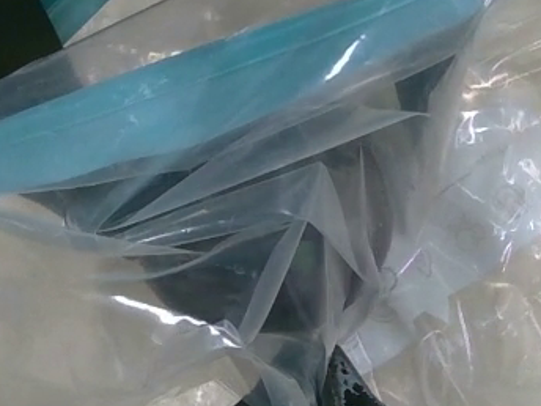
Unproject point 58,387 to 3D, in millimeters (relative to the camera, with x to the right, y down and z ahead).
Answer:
(-58, 51, 194)

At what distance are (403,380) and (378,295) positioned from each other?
2.4 centimetres

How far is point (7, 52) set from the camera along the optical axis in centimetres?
12.8

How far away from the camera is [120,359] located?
0.624 feet

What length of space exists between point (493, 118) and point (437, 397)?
7.7 centimetres

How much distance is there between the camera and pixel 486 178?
0.181 meters

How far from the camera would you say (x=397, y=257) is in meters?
0.177

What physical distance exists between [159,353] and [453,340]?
3.10 inches

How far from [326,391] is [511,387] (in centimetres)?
9.1

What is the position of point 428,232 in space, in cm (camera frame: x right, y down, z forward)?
(4.3, 0.8, 18.1)

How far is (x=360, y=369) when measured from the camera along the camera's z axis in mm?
181

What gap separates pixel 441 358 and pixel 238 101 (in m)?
0.107

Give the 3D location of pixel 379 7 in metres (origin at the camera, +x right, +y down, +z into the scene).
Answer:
(0.016, -0.029, 0.099)

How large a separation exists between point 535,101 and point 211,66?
118mm

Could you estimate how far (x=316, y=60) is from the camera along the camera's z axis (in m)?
0.100

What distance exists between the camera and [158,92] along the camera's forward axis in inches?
4.09

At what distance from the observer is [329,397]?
103mm

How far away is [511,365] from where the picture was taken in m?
0.177
